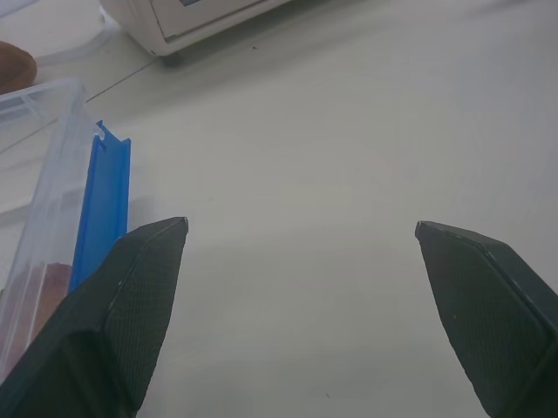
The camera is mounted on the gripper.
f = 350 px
Find the depth of pixel (482, 253). Tell me briefly. Answer: Close to 2.9 in.
From the camera, how far is pixel (135, 368)? Answer in a sentence. Answer: It's about 2.6 in away.
Not the pixel distance, the real one: how far is pixel (255, 46) from pixel (83, 293)? Tell me briefly. Answer: Approximately 11.7 in.
Tell me the distance between the camera and pixel (114, 290). Answer in a sentence. Answer: It's roughly 2.4 in from the lens.
How far apart are pixel (554, 300) and pixel (114, 290) in real space, point to point? Answer in a sentence. Answer: I get 3.1 in.
